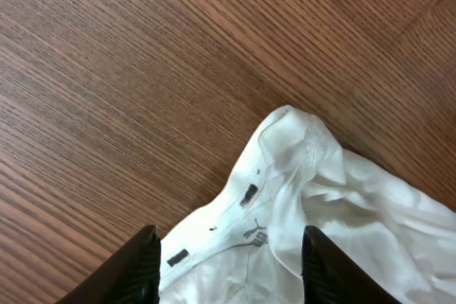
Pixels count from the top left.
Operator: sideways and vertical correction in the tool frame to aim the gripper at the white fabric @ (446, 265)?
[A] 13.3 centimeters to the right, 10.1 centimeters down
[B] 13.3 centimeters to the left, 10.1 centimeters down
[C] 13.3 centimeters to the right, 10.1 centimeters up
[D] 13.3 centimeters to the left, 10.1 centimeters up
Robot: [A]
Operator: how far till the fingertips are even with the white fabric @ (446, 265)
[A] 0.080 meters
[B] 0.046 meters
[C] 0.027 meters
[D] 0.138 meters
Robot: [A]
